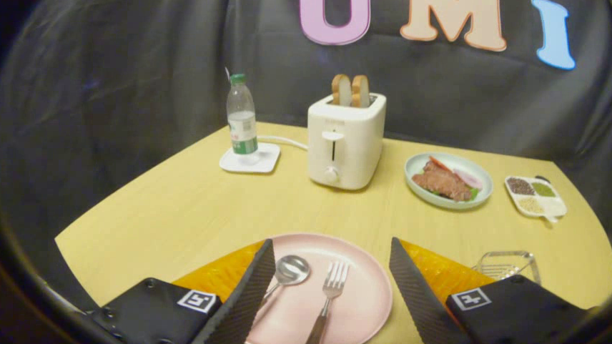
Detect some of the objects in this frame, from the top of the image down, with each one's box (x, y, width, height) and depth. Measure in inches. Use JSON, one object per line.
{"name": "plastic bottle", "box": [227, 74, 30, 80], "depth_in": 18.4}
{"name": "bread slice", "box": [332, 74, 20, 32], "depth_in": 18.5}
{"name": "bread slice", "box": [351, 75, 19, 33], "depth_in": 18.0}
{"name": "white toaster", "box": [307, 93, 79, 97], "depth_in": 16.2}
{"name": "white square coaster", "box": [219, 142, 61, 31], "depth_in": 22.1}
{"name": "bowl", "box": [405, 152, 88, 58], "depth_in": 20.8}
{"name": "meat", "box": [412, 160, 59, 41], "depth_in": 17.4}
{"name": "silver spoon", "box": [260, 255, 50, 52], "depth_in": 10.3}

